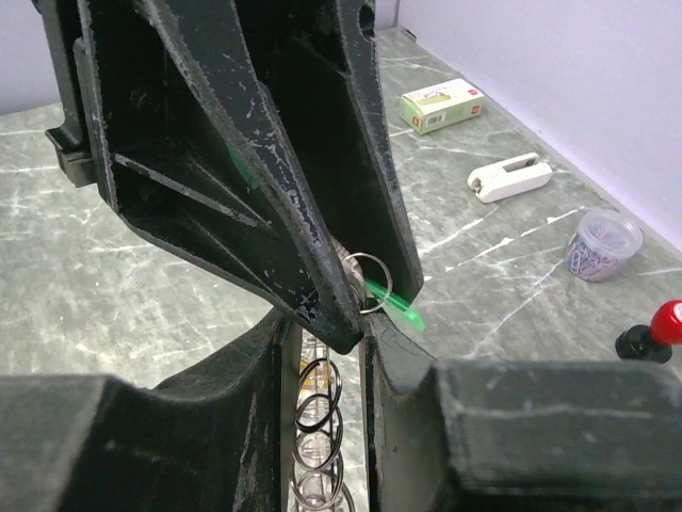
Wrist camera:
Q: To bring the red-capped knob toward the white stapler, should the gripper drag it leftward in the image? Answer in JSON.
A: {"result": "yes"}
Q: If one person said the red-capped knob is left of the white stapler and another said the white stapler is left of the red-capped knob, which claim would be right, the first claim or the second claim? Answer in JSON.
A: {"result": "the second claim"}
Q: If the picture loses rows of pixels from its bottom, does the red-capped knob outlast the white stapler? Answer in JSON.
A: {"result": "no"}
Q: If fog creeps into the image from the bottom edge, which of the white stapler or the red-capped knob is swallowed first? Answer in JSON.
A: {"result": "the red-capped knob"}
